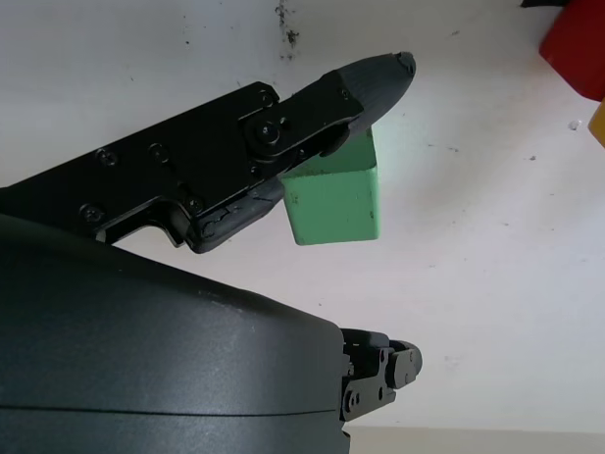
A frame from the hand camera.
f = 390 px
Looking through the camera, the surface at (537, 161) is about 8.9 in away.
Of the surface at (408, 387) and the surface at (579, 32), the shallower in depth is the surface at (579, 32).
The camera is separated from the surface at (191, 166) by 3.3 in.
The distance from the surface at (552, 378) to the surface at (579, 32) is 16.9 in.
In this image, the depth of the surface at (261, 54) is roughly 7.5 in.
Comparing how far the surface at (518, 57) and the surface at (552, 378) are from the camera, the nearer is the surface at (518, 57).
